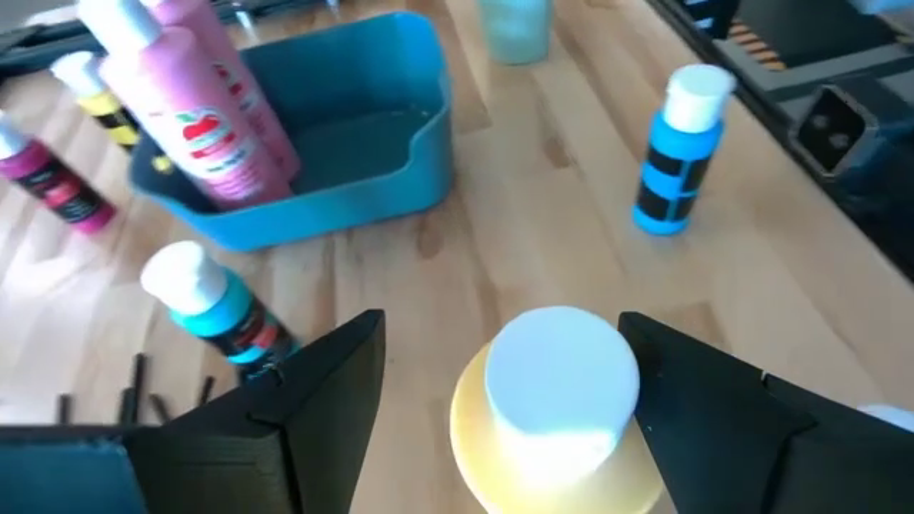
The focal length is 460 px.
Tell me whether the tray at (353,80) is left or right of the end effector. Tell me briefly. The tray at (353,80) is positioned to the gripper's left.
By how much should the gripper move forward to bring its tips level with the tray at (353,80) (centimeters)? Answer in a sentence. The remaining forward travel before the fingers are even with the tray at (353,80) is 29.8 cm.
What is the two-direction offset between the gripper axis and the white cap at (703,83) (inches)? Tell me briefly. Shift 4.1 in to the right and 2.4 in up.
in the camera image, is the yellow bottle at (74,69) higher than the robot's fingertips Yes.
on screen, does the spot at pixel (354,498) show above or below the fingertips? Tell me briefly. In the photo, the spot at pixel (354,498) is below the fingertips.
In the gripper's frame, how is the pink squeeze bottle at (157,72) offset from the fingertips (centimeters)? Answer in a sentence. Move 16.1 cm to the left, 6.6 cm up and 14.9 cm forward.
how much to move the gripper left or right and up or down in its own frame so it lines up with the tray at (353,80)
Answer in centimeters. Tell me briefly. You'd move 9.6 cm to the left and 6.5 cm up.
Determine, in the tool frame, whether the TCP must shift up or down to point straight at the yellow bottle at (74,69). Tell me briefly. It's up.
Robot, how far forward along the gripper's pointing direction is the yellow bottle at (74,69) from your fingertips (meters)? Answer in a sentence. In the pointing direction, the distance still to close between the jaws and the yellow bottle at (74,69) is 0.261 m.
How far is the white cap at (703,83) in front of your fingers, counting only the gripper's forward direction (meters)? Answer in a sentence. The approach-axis offset between the TCP and the white cap at (703,83) is 0.134 m.
